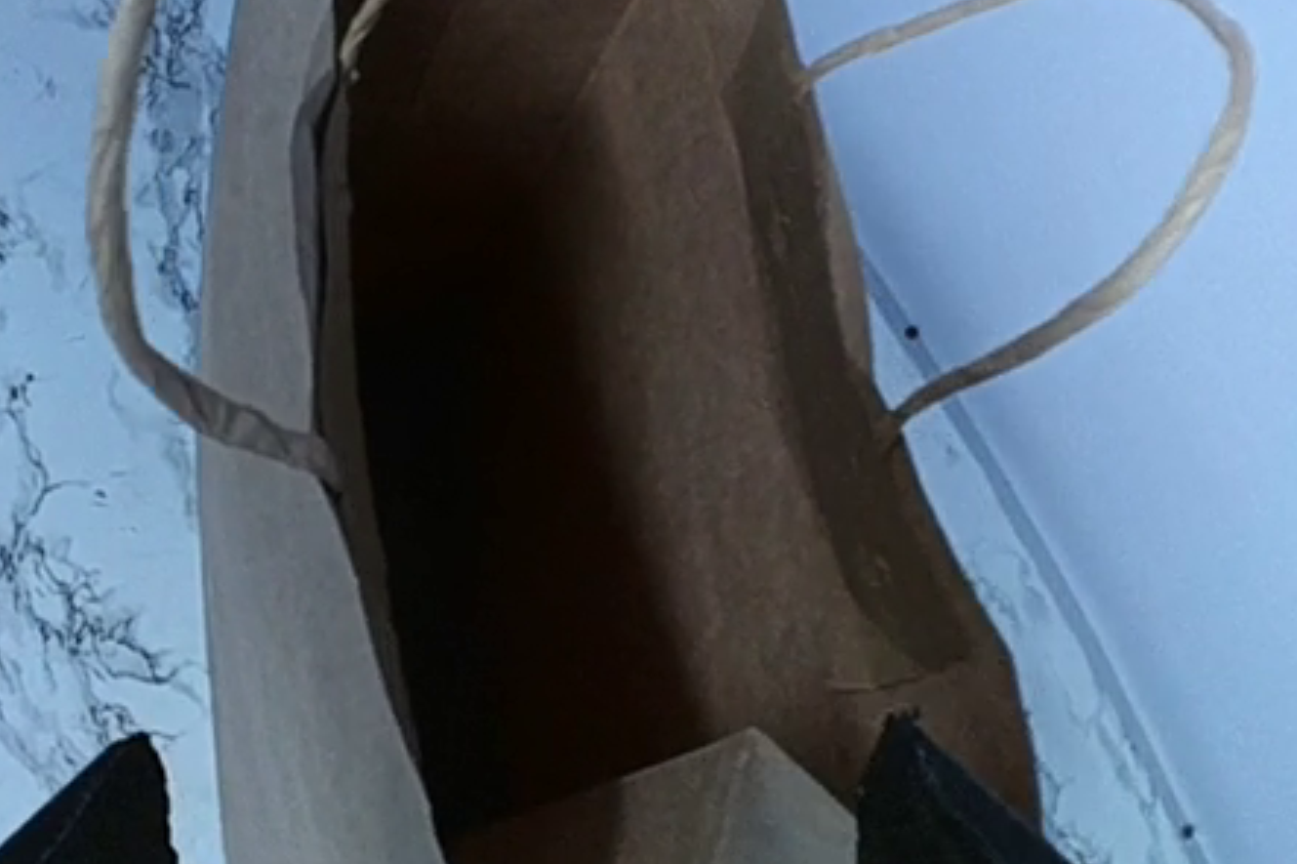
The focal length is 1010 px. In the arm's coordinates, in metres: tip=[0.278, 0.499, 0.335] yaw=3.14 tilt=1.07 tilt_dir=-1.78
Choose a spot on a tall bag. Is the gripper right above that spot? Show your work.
Tall bag: pixel (507, 191)
Spot straight below the gripper: (232, 841)
Error right in the image: about 0.059 m
Error up in the image: about 0.211 m
Image right, in the arm's axes = (cos(yaw), sin(yaw)) = (cos(3.14), sin(3.14)) = (-1.000, 0.002)
Image up, in the arm's axes = (-sin(yaw), cos(yaw)) = (-0.002, -1.000)
Move = error right * image right + error up * image up = 0.059 * (-1.000, 0.002) + 0.211 * (-0.002, -1.000) = (-0.059, -0.211) m
Goal = tip + move = (0.278, 0.499) + (-0.059, -0.211) = (0.219, 0.288) m
Distance to move = sqrt((-0.059)^2 + (-0.211)^2) = 0.219 m
Lined up (within 0.02 m)? 0.219 >= 0.02, so no
